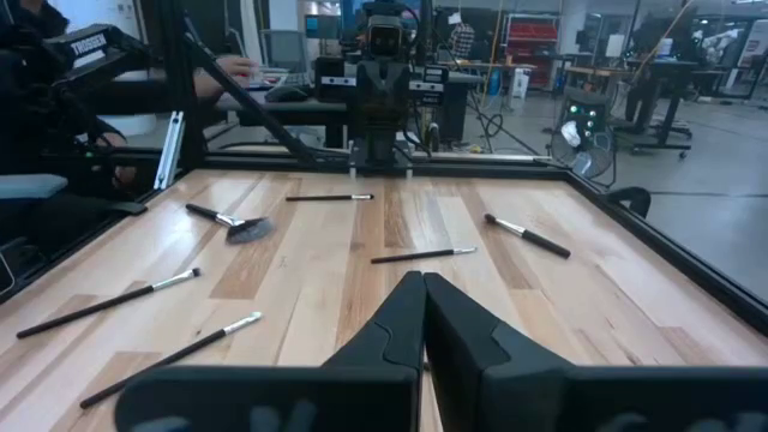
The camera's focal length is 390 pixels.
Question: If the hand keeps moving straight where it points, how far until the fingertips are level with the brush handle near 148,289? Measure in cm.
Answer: Approximately 24.7 centimeters.

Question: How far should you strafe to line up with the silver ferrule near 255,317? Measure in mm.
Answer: Left: 134 millimeters.

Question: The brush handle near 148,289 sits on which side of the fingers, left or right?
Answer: Left.

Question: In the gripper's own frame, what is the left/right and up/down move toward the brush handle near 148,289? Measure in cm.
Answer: Left: 25.2 centimeters, then down: 15.0 centimeters.

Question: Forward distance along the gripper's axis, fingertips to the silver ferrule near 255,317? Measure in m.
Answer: Approximately 0.216 meters.

